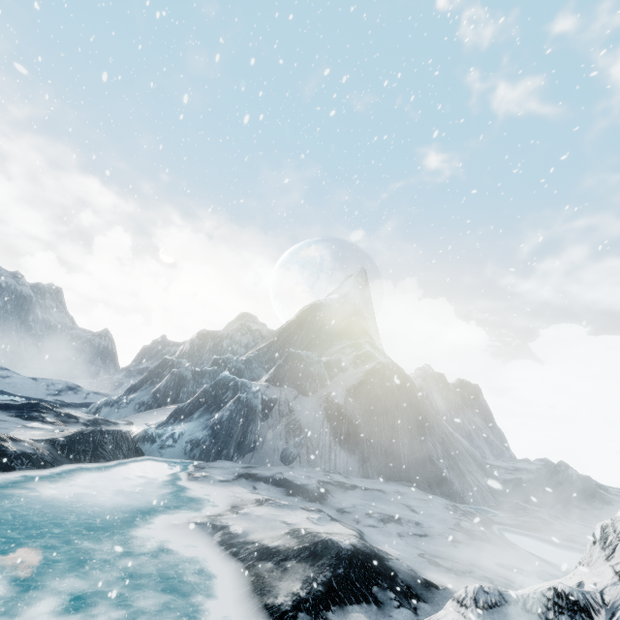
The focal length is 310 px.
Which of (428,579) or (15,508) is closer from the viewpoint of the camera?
(428,579)

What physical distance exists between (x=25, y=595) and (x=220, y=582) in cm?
340

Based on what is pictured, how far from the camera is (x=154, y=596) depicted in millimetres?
6008

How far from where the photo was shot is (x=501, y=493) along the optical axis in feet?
92.0

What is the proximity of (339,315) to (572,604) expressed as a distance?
47.1 metres

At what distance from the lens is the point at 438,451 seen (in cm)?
2522

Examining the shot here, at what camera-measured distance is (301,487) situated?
1476cm

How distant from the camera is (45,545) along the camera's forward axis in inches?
276

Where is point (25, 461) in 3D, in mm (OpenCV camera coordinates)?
(-10591, 5647, 11547)

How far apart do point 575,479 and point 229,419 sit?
29.4 metres

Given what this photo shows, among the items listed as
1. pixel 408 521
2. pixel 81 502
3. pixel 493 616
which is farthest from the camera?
pixel 408 521

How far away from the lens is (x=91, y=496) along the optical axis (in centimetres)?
1084

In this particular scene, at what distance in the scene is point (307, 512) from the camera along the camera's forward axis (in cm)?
1081

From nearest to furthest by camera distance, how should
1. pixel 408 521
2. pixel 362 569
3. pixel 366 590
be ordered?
pixel 366 590 < pixel 362 569 < pixel 408 521

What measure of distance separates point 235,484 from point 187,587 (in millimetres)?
8409

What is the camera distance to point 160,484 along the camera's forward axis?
13391mm

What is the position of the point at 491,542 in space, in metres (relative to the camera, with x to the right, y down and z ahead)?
(7.40, 9.49, 12.63)

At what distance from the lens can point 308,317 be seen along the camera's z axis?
5247 centimetres

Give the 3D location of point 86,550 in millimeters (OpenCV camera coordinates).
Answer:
(-5149, 5551, 7148)

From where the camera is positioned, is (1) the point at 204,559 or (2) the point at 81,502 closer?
(1) the point at 204,559

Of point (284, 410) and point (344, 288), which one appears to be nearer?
point (284, 410)

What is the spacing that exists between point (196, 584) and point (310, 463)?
51.3 ft

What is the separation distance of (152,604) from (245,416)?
17.9 metres
